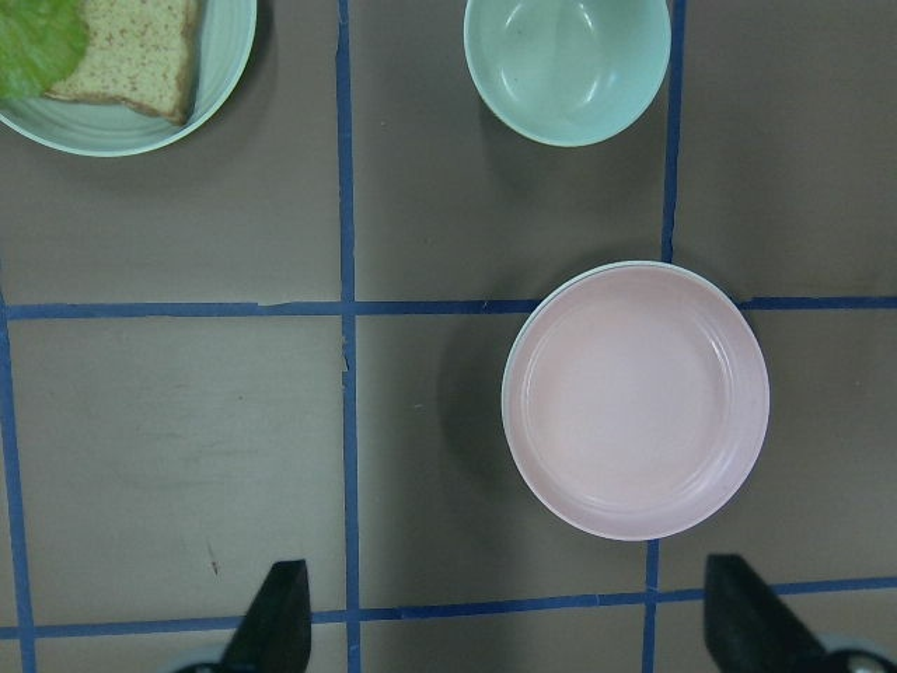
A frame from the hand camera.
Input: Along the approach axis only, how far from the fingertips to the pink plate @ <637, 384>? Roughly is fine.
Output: 0.34 metres forward.
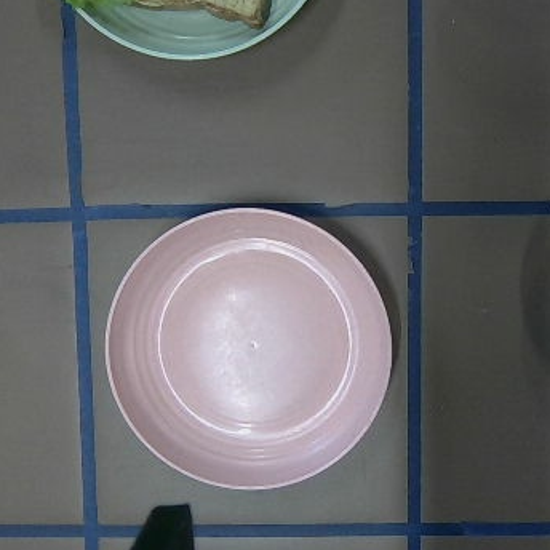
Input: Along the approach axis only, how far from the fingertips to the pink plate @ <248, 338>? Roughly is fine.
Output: 0.38 metres forward.
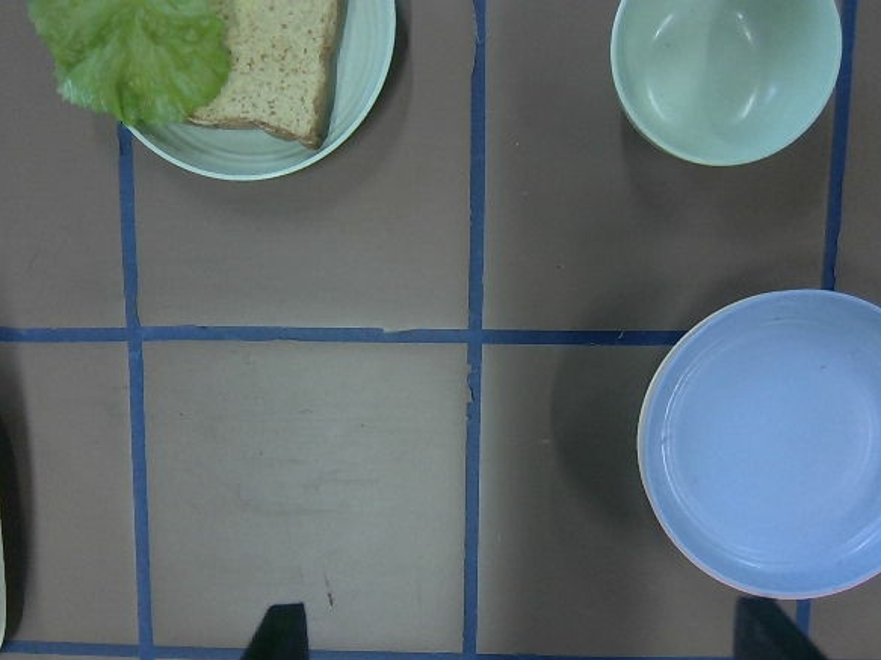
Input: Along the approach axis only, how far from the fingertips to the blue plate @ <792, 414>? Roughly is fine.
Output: 0.33 metres forward.
